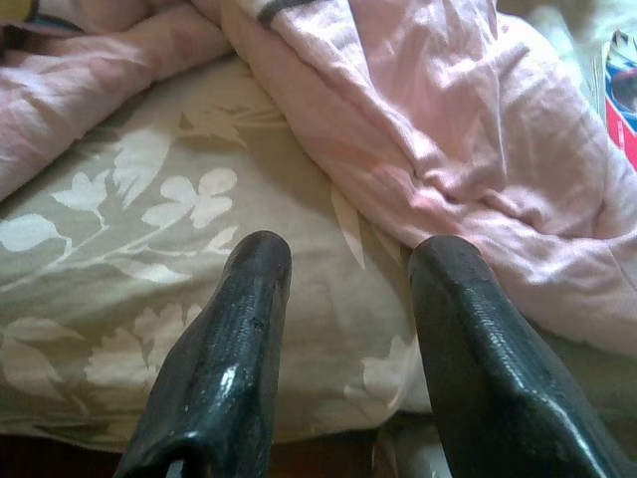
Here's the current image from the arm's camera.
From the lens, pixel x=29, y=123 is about 0.218 metres away.
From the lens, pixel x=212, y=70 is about 0.275 metres away.
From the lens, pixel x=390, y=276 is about 0.213 metres away.
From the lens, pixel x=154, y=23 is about 0.252 metres away.
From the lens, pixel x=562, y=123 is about 0.194 metres away.
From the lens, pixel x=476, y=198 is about 0.202 metres away.
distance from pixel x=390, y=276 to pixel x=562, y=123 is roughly 0.114 metres
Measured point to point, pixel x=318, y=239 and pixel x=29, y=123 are 0.171 metres apart.
